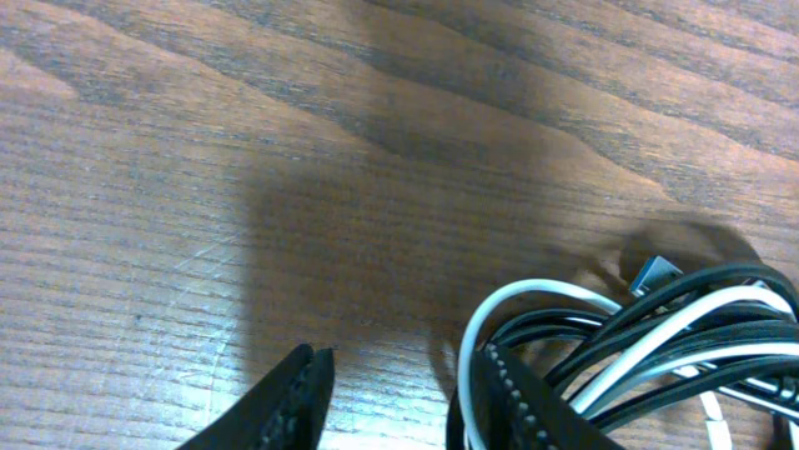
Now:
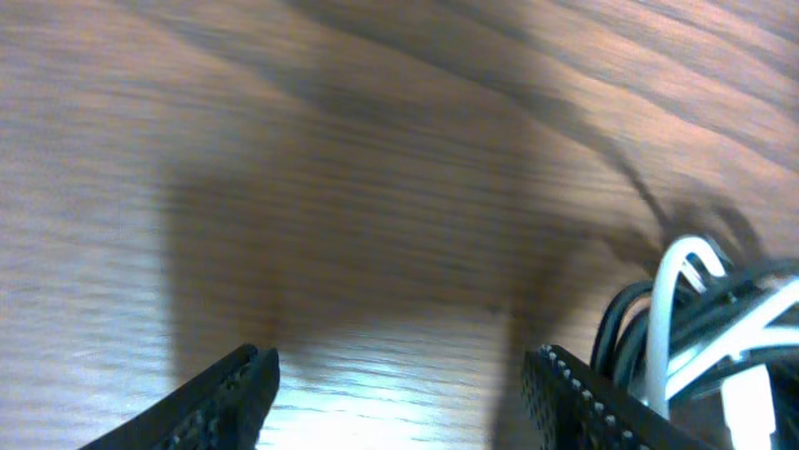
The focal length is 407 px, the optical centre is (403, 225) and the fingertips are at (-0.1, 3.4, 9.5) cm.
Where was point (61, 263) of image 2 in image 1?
[168, 293]
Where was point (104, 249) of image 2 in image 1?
[201, 281]
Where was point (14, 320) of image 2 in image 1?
[131, 344]
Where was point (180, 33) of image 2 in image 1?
[267, 90]
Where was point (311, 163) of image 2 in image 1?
[376, 199]
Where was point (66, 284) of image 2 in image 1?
[171, 313]
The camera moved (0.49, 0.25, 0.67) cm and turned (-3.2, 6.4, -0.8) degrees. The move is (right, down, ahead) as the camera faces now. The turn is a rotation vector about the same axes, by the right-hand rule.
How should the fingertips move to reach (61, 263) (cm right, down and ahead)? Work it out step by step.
Match in image 1: (168, 293)
Lens distortion: small
With the camera's turn undone = (168, 293) rotated by (3.2, -6.4, 0.8) degrees = (104, 270)
Disparity in x = 104 - 61 = 43 px
Pixels from centre = 104 - 403 = -299 px
Depth = (focal length * move right - pixels from centre * move ahead) / disparity = (407 * 0.49 - (-299) * 0.67) / 43 = (199.43 - (-200.33)) / 43 = 399.76 / 43 = 9.3 cm
Right of the camera = (x - centre x) * depth / focal length = (61 - 403) * 9.3 / 407 = -7.8 cm
Down from the camera = (y - centre y) * depth / focal length = (263 - 225) * 9.3 / 407 = 0.9 cm
Offset = (right, down, depth) - fingertips = (-7.8, 0.9, 9.3) - (-0.1, 3.4, 9.5) = (-7.7, -2.5, -0.2) cm
Between the fingers? no
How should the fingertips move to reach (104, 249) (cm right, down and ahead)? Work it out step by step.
Match in image 1: (201, 281)
Lens distortion: small
With the camera's turn undone = (201, 281) rotated by (3.2, -6.4, 0.8) degrees = (142, 258)
Disparity in x = 142 - 104 = 38 px
Pixels from centre = 142 - 403 = -261 px
Depth = (focal length * move right - pixels from centre * move ahead) / disparity = (407 * 0.49 - (-261) * 0.67) / 38 = (199.43 - (-174.87)) / 38 = 374.3 / 38 = 9.8 cm
Right of the camera = (x - centre x) * depth / focal length = (104 - 403) * 9.8 / 407 = -7.2 cm
Down from the camera = (y - centre y) * depth / focal length = (249 - 225) * 9.8 / 407 = 0.6 cm
Offset = (right, down, depth) - fingertips = (-7.2, 0.6, 9.8) - (-0.1, 3.4, 9.5) = (-7.1, -2.8, 0.3) cm
Between the fingers? no
